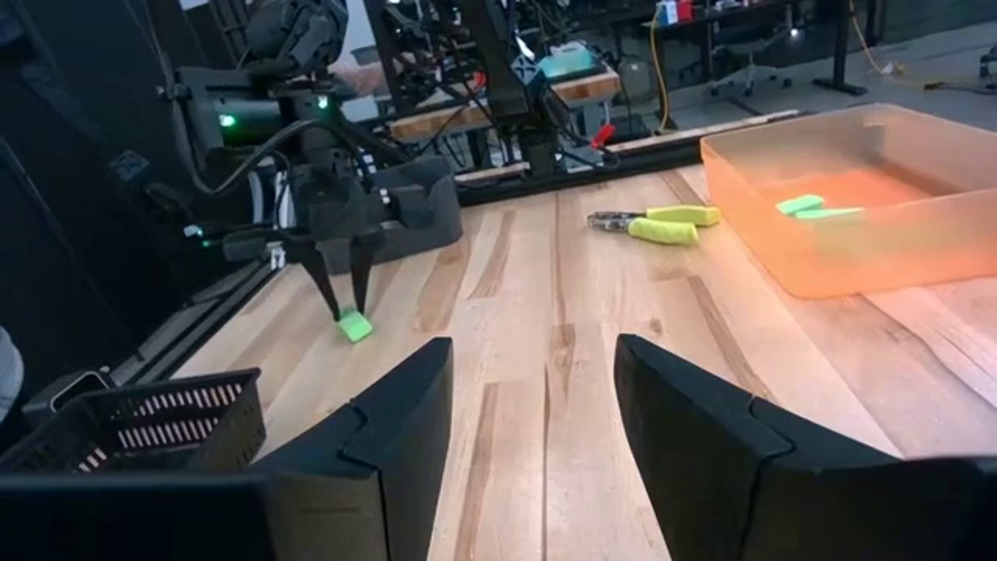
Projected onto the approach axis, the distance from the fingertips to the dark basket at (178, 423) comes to 212 millimetres.
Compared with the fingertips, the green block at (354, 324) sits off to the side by 145 millimetres left.
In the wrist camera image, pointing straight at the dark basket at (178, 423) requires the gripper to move down.
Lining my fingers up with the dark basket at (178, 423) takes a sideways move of 244 millimetres left.
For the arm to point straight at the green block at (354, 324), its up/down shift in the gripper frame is 149 millimetres down.
